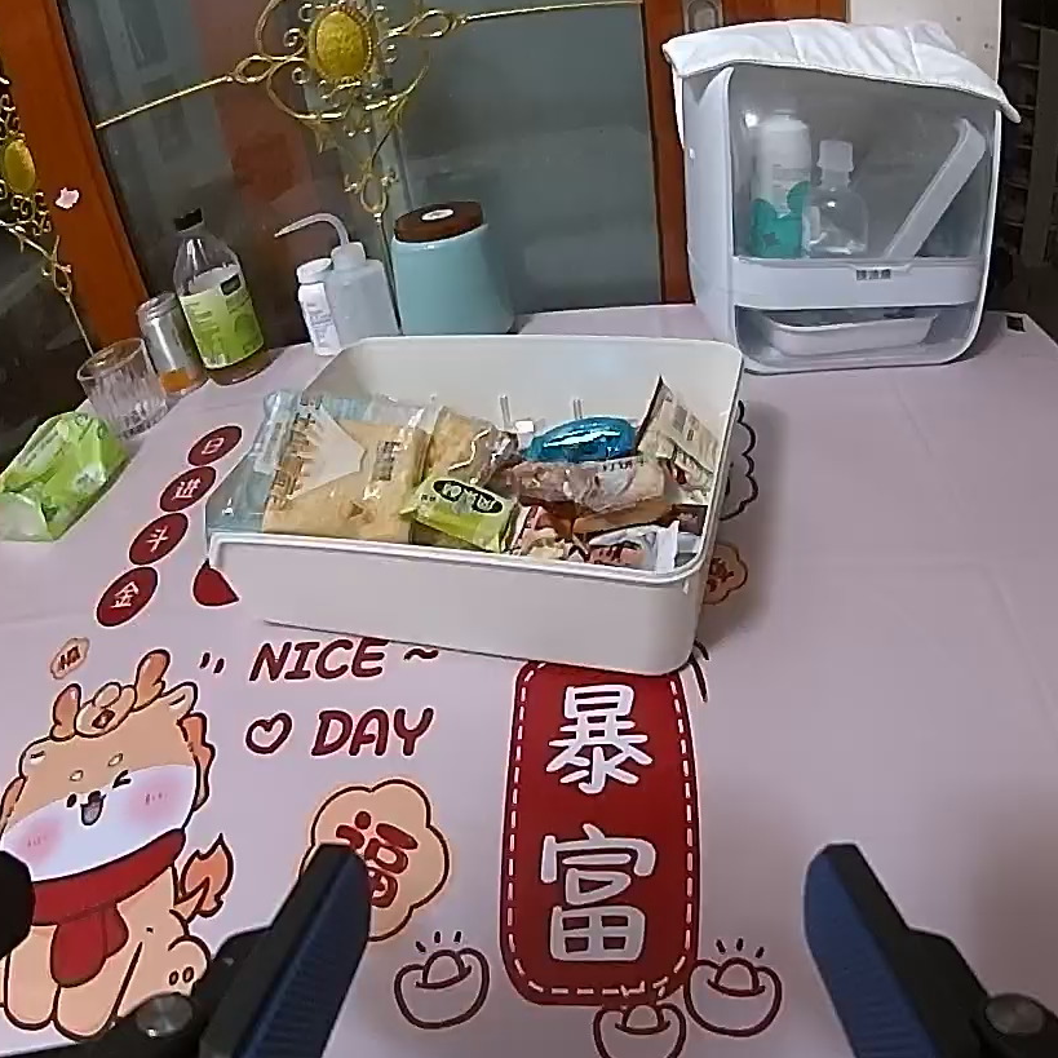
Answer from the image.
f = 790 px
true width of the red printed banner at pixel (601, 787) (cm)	9.3
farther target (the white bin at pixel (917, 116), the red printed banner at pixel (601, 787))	white bin
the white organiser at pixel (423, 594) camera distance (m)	0.420
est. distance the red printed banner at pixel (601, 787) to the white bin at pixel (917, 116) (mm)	553
